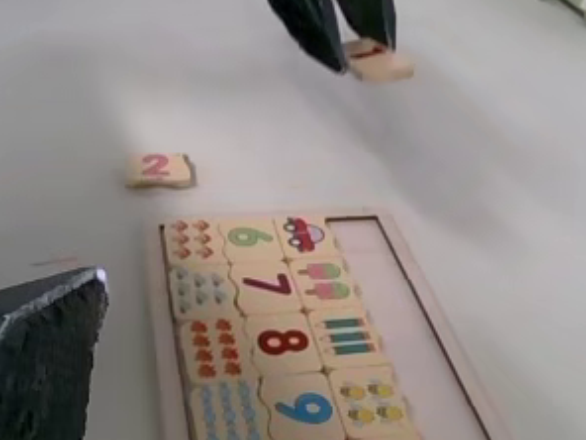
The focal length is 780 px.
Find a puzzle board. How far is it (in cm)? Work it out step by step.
Position in the image: (313, 367)
Edge pixels: (160, 415), (472, 371)
Size in pixels = √((472 − 160)² + (415 − 371)²) = 315 px
Actual size ≈ 12.9 cm
Depth = focal length × actual size / size in pixels = 780 × 12.9 / 315 = 31.9 cm
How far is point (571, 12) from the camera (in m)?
0.687
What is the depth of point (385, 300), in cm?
35.4
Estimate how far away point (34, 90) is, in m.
0.484
